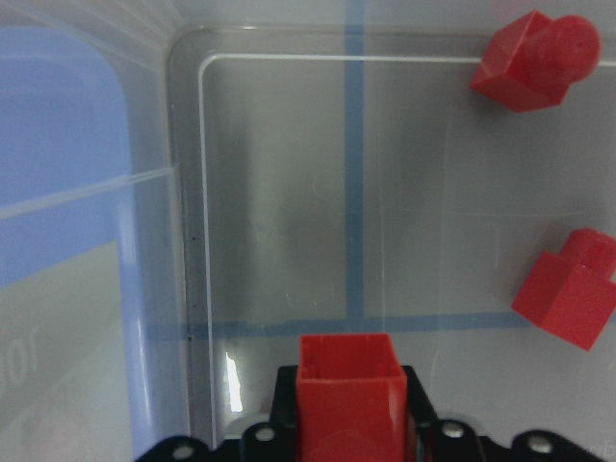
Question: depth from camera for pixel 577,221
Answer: 9.6 in

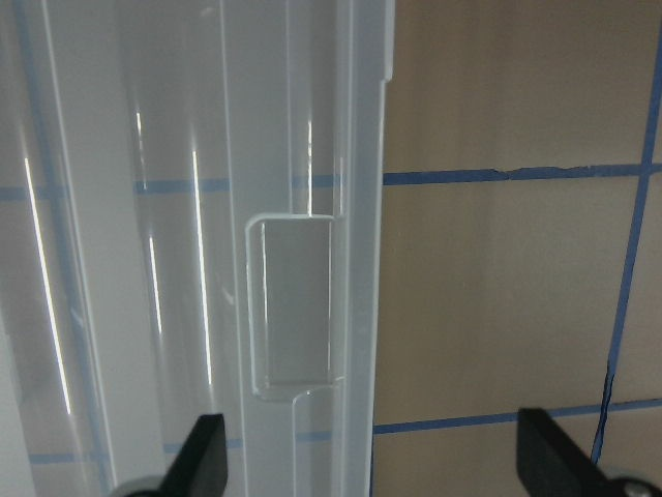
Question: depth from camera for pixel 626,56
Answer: 15.1 in

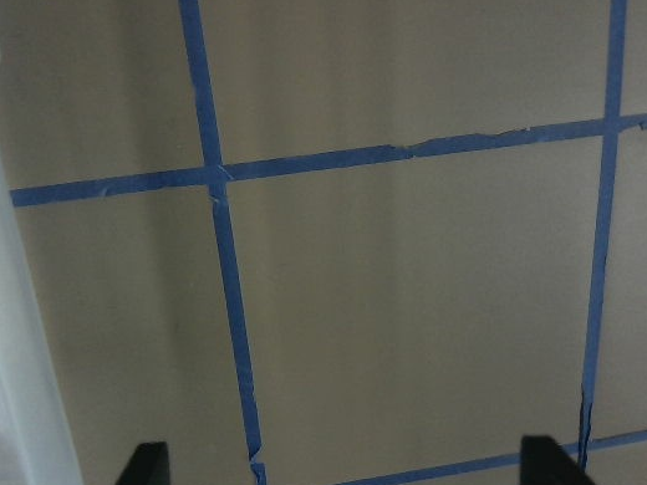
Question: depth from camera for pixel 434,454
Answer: 16.6 in

